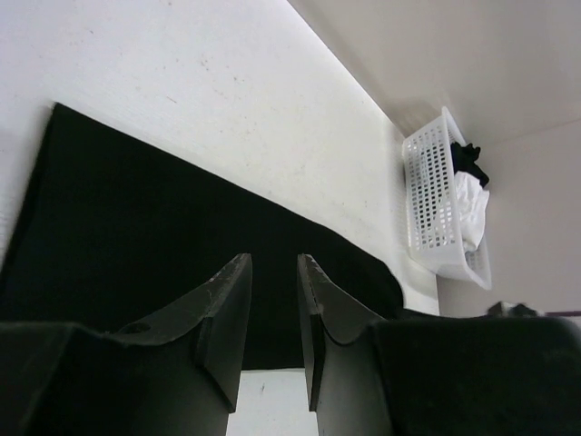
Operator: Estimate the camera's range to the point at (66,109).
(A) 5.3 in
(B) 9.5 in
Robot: B
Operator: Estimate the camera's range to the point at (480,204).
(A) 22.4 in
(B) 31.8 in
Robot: B
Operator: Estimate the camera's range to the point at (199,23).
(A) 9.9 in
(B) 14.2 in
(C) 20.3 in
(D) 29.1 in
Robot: B
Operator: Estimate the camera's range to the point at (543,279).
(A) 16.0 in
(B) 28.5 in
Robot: B
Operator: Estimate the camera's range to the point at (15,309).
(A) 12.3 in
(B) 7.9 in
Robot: B
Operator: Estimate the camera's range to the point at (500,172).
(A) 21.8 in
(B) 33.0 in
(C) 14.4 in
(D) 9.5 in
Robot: B
